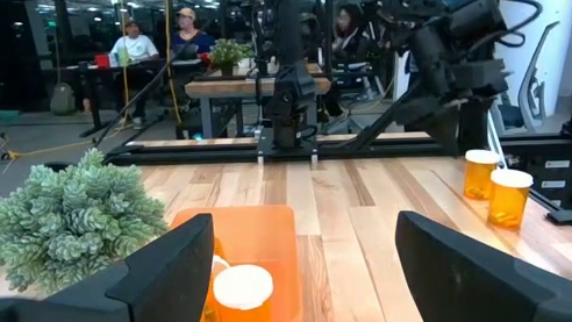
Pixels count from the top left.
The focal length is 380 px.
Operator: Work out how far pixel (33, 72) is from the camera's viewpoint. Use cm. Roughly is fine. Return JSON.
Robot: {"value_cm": 427}
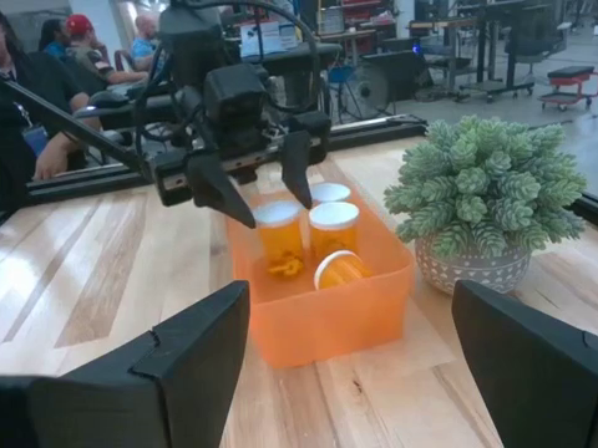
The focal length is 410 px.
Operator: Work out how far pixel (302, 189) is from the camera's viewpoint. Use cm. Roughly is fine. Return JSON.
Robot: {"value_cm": 39}
